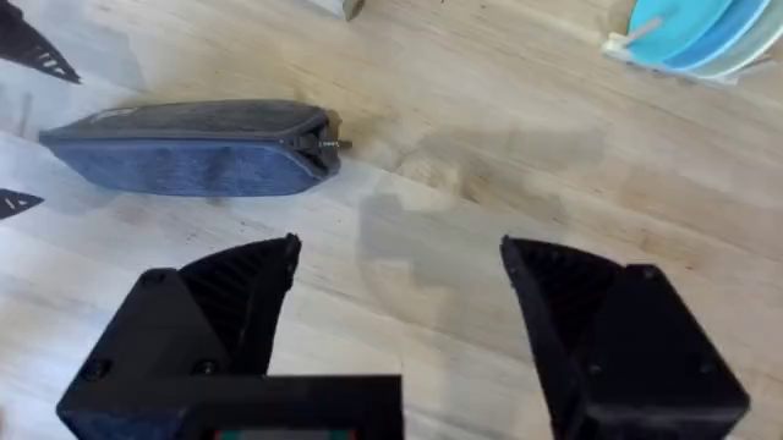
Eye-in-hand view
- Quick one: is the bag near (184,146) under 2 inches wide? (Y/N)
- N
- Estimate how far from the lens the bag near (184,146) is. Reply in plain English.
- The distance between the lens and the bag near (184,146) is 34.9 centimetres.
